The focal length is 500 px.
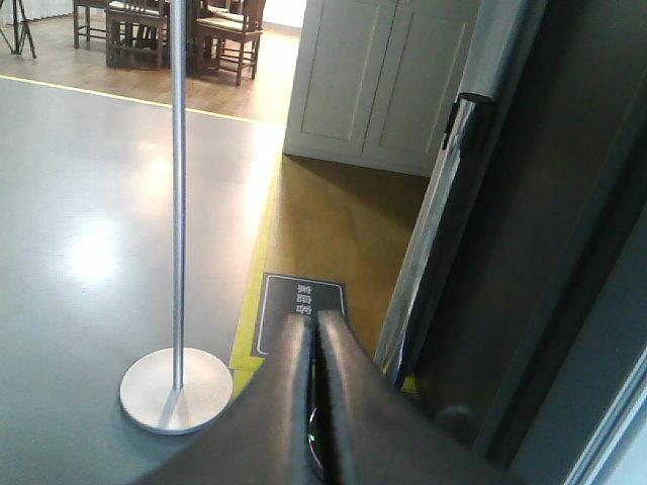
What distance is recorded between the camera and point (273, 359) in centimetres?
9.6

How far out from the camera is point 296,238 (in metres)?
2.224

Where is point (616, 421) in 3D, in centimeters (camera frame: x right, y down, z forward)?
(25.4, 16.7, 41.9)

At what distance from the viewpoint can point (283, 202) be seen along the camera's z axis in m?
2.549

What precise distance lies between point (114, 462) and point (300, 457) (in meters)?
1.313

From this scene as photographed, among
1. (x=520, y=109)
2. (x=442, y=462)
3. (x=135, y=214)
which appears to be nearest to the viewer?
(x=442, y=462)

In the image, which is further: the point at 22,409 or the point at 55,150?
the point at 55,150

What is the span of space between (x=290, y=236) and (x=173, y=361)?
966 mm

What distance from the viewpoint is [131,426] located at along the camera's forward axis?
4.135ft

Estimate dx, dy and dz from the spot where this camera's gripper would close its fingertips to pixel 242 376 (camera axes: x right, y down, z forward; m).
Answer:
(-0.181, 0.375, 1.190)

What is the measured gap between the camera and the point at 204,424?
1.145m

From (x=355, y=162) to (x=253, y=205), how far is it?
91.5 centimetres

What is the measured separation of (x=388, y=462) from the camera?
6.1cm

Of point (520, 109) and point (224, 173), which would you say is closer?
point (520, 109)

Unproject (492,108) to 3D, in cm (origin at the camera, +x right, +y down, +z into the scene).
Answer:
(34.5, -21.6, 95.4)

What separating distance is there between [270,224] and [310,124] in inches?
39.92

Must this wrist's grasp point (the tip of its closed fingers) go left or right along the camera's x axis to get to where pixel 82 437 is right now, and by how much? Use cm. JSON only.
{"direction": "left", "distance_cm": 55.4}

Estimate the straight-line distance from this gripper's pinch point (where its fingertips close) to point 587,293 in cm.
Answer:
41.0

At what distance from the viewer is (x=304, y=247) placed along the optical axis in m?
2.165

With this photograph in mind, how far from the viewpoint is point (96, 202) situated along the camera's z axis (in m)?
2.249

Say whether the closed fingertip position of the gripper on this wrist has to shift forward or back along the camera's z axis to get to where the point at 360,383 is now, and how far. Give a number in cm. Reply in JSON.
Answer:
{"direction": "back", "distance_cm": 3.7}

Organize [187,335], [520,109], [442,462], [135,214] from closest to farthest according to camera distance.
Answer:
[442,462] < [520,109] < [187,335] < [135,214]

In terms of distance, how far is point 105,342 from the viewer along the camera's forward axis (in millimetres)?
1498

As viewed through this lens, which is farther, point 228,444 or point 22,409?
point 22,409

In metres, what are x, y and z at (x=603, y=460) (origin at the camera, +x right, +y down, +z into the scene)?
(0.255, 0.209, 0.438)

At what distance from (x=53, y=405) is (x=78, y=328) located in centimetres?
28.6

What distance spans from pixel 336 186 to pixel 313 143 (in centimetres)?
45.1
